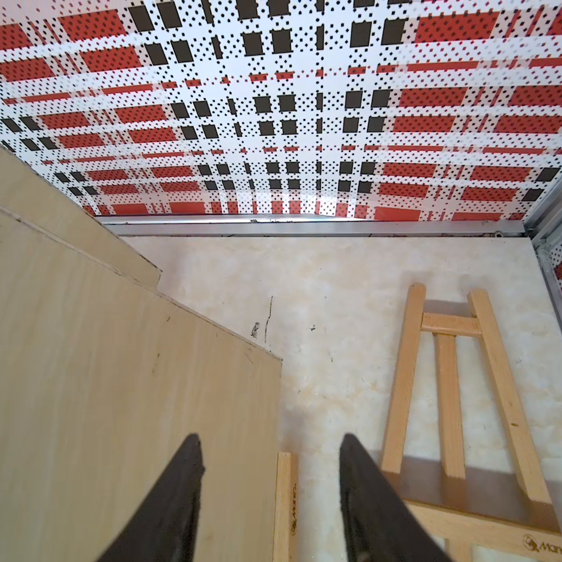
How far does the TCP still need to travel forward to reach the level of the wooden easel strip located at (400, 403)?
About 0.194 m, forward only.
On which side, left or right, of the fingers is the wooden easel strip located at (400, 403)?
From what I can see, right.
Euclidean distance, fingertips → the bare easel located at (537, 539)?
0.326 m.
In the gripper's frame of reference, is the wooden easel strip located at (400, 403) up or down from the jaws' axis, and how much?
It's 0.186 m down.
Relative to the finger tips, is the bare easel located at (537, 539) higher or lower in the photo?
In the photo, the bare easel located at (537, 539) appears lower than the finger tips.
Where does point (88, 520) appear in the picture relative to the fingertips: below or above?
Point (88, 520) appears below the fingertips in the picture.
